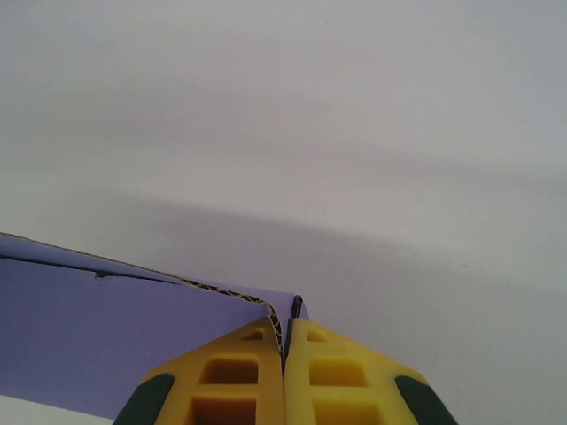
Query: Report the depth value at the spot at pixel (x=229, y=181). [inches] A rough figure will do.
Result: About 11in
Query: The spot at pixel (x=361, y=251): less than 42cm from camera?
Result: Yes
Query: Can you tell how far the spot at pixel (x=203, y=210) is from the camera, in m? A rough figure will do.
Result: About 0.27m
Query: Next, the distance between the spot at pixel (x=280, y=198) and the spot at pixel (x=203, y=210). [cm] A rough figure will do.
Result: About 6cm
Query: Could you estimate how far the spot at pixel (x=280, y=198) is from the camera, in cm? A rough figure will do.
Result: About 26cm
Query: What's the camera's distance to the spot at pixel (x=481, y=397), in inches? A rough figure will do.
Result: About 7in
